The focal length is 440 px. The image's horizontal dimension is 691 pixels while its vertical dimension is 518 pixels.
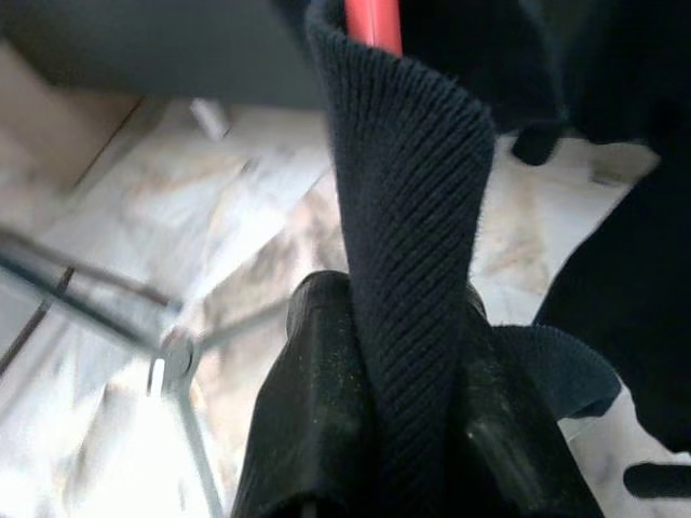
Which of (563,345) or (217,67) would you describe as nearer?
(563,345)

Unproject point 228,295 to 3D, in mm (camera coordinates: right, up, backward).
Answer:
(-257, -80, -934)

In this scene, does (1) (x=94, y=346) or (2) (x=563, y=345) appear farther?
(1) (x=94, y=346)

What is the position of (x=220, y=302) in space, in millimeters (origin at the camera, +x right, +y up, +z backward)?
(-272, -95, -928)

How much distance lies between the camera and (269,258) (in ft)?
3.159

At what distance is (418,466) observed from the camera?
0.179ft

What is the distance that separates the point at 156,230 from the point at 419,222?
1114 mm

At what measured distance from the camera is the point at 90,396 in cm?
87.6

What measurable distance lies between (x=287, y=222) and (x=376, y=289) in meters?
0.959

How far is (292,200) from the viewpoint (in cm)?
103.3

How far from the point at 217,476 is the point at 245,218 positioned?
1.796 feet

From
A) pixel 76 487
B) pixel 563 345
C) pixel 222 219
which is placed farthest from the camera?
pixel 222 219

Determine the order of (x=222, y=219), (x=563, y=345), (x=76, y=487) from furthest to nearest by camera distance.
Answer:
(x=222, y=219) → (x=76, y=487) → (x=563, y=345)

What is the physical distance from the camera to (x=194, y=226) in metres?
1.043

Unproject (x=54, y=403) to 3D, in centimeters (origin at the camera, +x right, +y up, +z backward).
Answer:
(-59.9, -29.6, -88.2)

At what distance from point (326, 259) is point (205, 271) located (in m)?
0.277

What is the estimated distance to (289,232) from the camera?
3.242 feet

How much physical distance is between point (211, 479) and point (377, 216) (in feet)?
2.765

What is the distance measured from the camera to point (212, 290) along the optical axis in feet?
3.106

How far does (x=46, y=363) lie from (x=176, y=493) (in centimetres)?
42.8

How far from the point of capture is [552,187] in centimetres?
92.1

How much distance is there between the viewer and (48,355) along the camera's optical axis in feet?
3.076

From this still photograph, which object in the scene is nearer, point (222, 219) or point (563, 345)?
point (563, 345)
